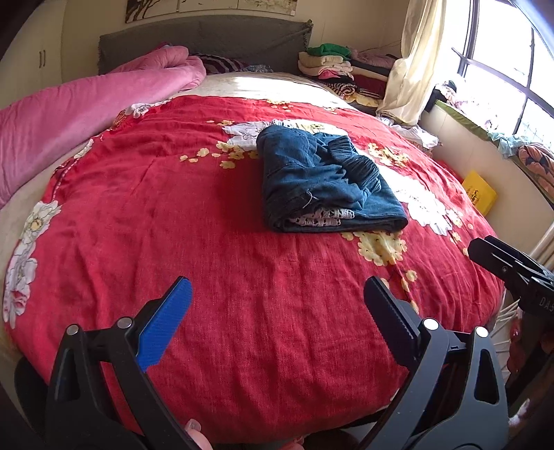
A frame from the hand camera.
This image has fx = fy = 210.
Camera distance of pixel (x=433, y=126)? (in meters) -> I'd say 1.402 m.
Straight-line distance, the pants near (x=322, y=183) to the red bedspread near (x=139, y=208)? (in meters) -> My estimate is 0.212 m.
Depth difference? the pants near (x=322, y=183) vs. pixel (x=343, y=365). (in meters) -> The pants near (x=322, y=183) is 0.053 m farther back.
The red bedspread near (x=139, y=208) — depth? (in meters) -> The camera is 0.220 m from the red bedspread near (x=139, y=208).
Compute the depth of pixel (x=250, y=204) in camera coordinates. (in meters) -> 0.247 m or so.
